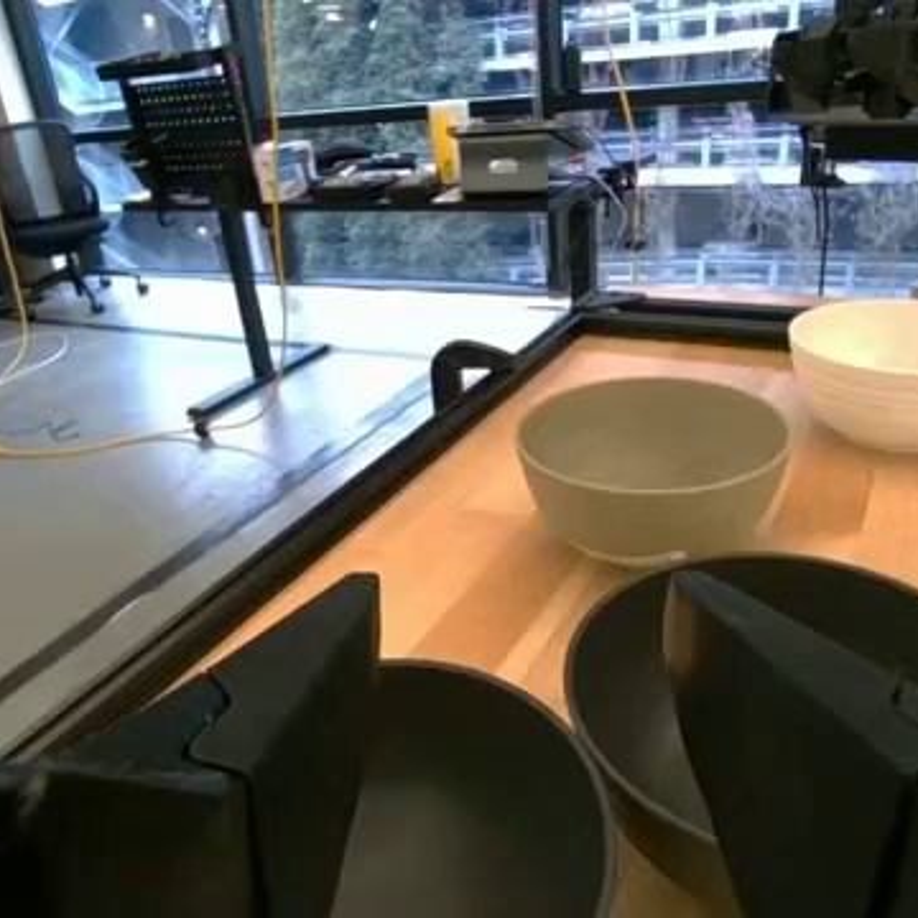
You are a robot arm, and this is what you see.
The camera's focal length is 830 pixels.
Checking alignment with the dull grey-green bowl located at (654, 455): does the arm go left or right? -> right
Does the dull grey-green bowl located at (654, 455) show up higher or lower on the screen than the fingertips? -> higher
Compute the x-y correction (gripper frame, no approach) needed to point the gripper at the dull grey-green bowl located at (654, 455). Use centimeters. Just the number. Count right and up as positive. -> 11.5, -11.6
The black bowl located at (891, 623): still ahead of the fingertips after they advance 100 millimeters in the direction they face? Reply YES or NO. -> YES
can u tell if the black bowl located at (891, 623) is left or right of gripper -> right
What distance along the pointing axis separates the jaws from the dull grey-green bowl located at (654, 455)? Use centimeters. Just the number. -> 39.7
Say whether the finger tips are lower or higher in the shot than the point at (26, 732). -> higher
